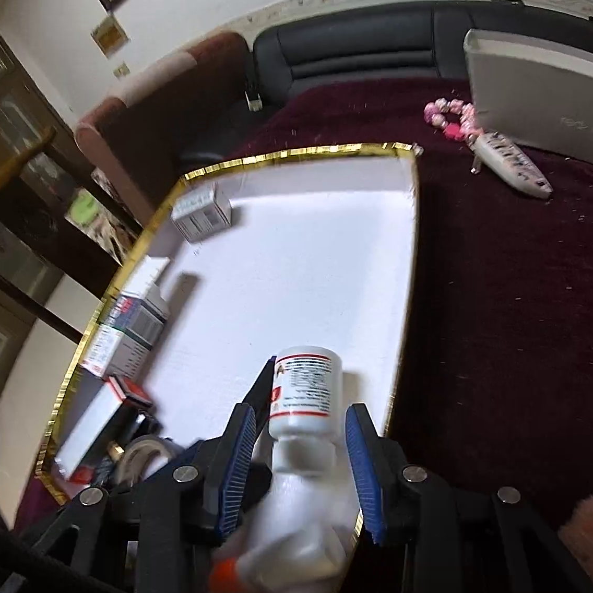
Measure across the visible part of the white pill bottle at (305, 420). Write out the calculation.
True size ≈ 6.1 cm
Edges: (304, 475), (307, 345)
Size in pixels = sqrt((307 - 304)^2 + (475 - 345)^2) = 130 px
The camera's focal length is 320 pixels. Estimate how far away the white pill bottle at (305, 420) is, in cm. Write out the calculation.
Depth = focal length * true size / size in pixels = 320 * 6.1 / 130 = 15.0 cm
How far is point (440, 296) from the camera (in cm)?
18.0
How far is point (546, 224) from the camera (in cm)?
17.3
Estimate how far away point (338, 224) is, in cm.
23.4
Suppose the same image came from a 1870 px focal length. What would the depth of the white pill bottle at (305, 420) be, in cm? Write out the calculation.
Depth = focal length * true size / size in pixels = 1870 * 6.1 / 130 = 87.7 cm
